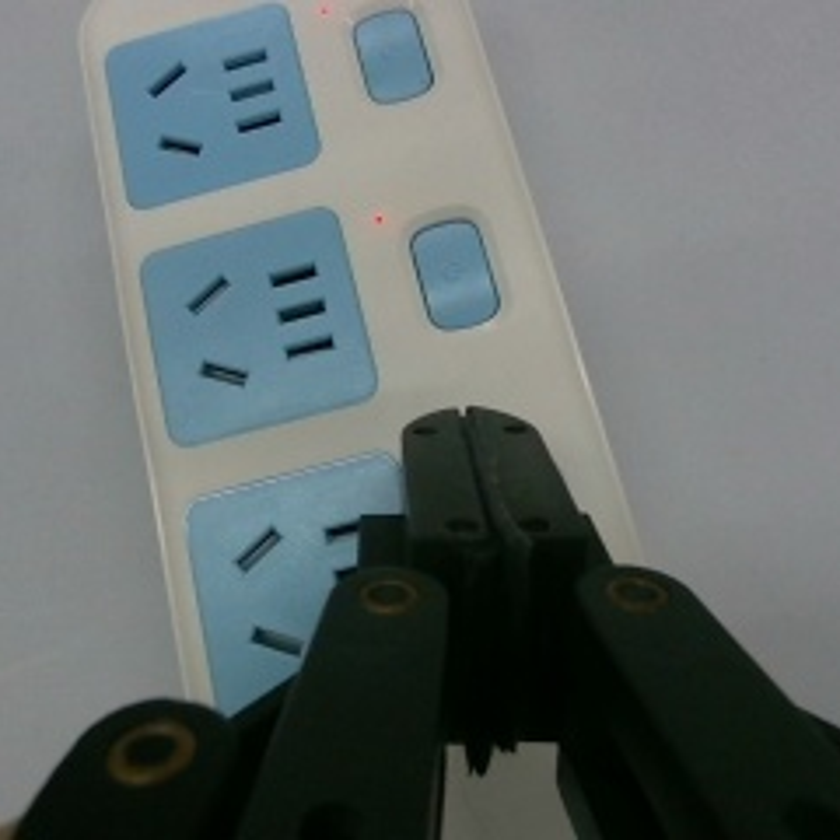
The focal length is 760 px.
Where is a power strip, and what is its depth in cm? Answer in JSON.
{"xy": [337, 330], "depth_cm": 12.0}
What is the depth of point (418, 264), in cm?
12.2
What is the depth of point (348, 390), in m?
0.118
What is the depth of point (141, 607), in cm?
14.3
